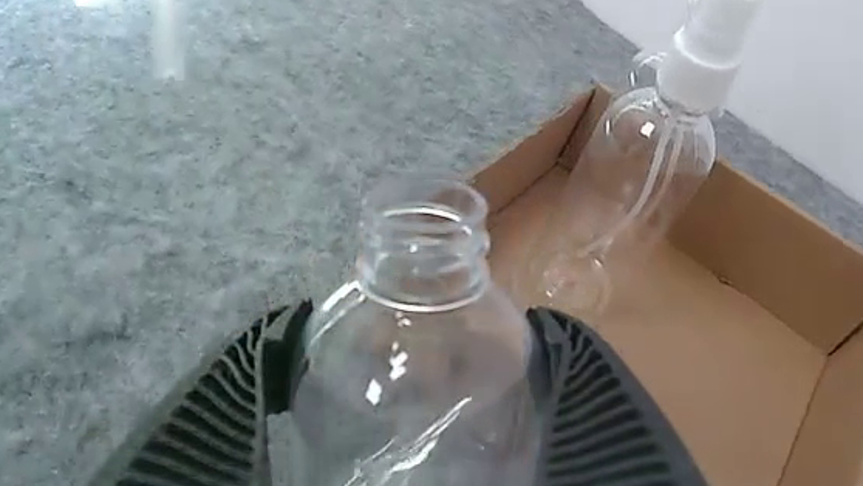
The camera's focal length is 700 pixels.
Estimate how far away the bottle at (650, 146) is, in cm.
24.7
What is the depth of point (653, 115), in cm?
24.1
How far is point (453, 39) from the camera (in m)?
0.430
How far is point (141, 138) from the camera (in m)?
0.303
